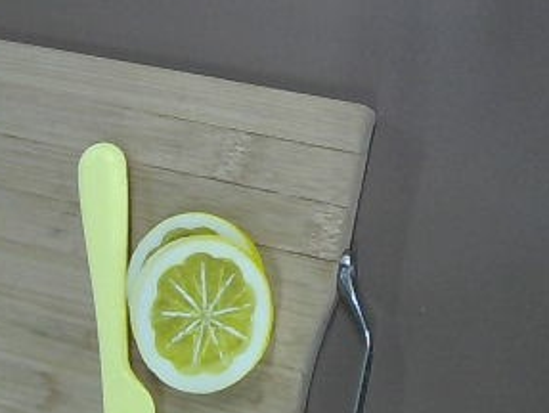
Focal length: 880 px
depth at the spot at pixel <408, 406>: 36.8 cm
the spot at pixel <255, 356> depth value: 35.5 cm
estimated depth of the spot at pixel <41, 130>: 40.7 cm
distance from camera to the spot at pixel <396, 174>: 37.2 cm
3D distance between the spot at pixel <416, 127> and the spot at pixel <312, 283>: 7.8 cm
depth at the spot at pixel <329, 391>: 37.8 cm
